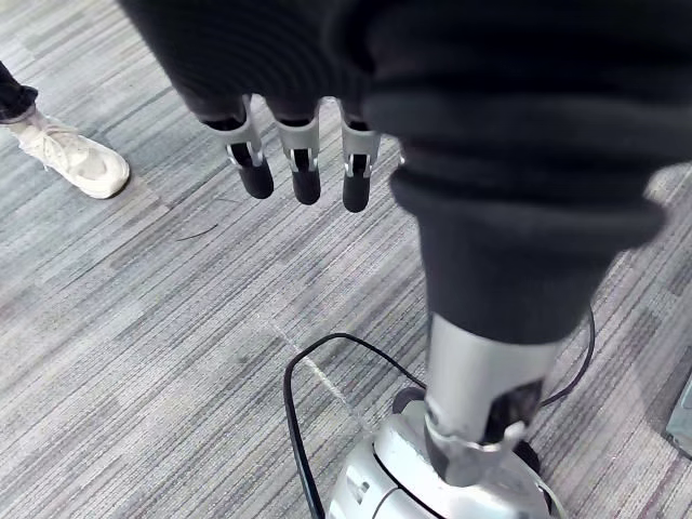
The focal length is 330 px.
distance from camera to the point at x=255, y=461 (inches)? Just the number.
17.4
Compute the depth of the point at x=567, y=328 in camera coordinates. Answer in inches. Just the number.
3.4
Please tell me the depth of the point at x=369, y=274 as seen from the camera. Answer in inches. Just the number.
20.9
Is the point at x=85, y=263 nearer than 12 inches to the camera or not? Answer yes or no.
no
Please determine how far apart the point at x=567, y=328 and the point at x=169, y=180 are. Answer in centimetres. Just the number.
73.0
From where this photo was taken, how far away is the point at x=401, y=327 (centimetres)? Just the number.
49.2
